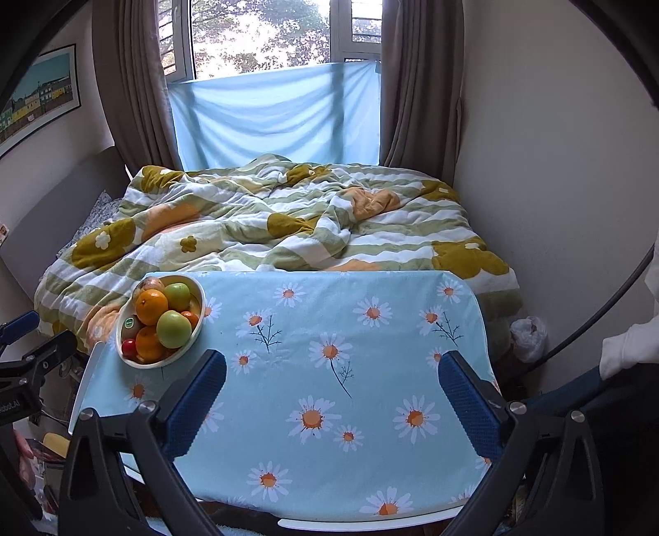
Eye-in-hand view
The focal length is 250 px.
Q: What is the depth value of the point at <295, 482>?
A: Looking through the camera, the point at <295, 482> is about 9.0 inches away.
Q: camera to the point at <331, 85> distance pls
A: In this image, the depth of the point at <331, 85> is roughly 44.6 inches.
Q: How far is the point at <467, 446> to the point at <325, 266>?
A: A string stretched from the point at <467, 446> to the point at <325, 266> would measure 23.1 inches.
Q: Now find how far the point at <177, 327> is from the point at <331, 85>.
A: In the real scene, the point at <331, 85> and the point at <177, 327> are separated by 57.7 inches, point to point.
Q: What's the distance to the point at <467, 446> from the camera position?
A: Measured from the camera, the point at <467, 446> is 9.7 inches away.
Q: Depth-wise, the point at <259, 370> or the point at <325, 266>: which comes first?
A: For the point at <259, 370> versus the point at <325, 266>, closer to the camera is the point at <259, 370>.
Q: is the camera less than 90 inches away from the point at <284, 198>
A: yes
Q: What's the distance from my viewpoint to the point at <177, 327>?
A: As far as I can tell, the point at <177, 327> is 11.9 inches from the camera.
